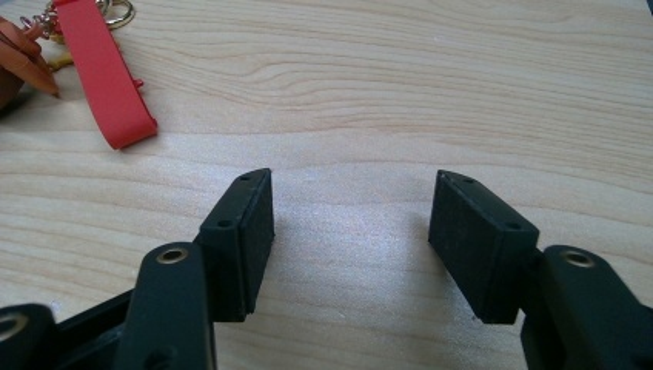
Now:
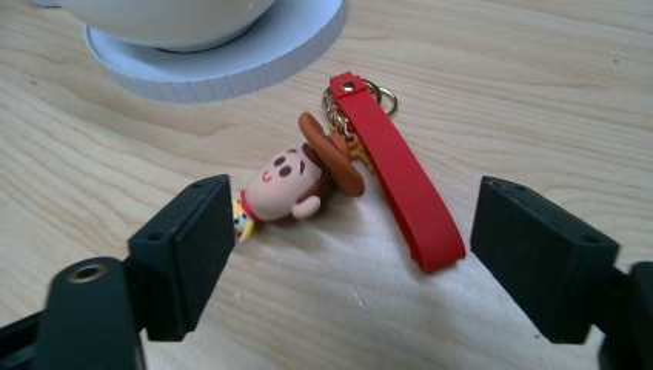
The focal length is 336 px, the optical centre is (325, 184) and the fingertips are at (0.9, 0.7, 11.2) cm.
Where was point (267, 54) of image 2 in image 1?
out of view
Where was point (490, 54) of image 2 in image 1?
out of view
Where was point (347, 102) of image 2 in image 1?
[64, 9]
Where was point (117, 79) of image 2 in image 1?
out of view
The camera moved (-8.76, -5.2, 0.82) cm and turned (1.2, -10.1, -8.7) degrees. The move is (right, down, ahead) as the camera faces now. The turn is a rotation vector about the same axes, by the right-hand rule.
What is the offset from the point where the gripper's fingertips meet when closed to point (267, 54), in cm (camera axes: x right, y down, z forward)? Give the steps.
In image 1: out of view, so can't triangulate
Depth by eye ≈ 17.9 cm
Right of the camera = (x - centre x) · depth / focal length = (267 - 325) · 17.9 / 336 = -3.1 cm
Down from the camera = (y - centre y) · depth / focal length = (54 - 184) · 17.9 / 336 = -6.9 cm
From the fingertips = (right, down, depth) - fingertips = (-3.1, -6.9, 17.9) - (0.9, 0.7, 11.2) = (-4.0, -7.6, 6.7) cm
Would closing now pinch that exact spot? no
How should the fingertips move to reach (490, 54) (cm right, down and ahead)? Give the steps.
In image 1: out of view, so can't triangulate
Depth by eye ≈ 18.7 cm
Right of the camera = (x - centre x) · depth / focal length = (490 - 325) · 18.7 / 336 = 9.2 cm
Down from the camera = (y - centre y) · depth / focal length = (54 - 184) · 18.7 / 336 = -7.2 cm
From the fingertips = (right, down, depth) - fingertips = (9.2, -7.2, 18.7) - (0.9, 0.7, 11.2) = (8.3, -7.9, 7.5) cm
Would closing now pinch that exact spot? no
